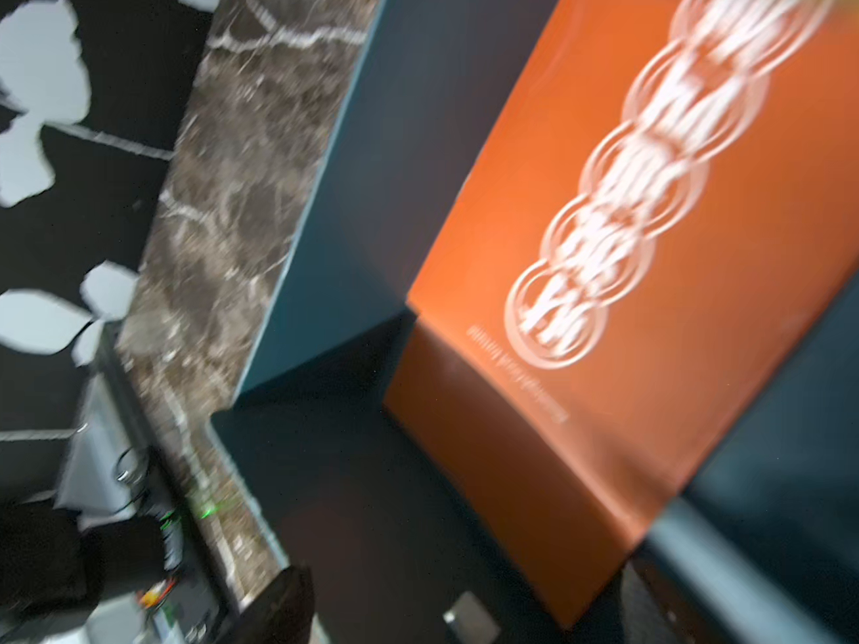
gripper-frame in-plane end effector move to the orange postcard at (688, 236)	right 79 millimeters, up 47 millimeters
distance camera to the orange postcard at (688, 236)	153 millimeters
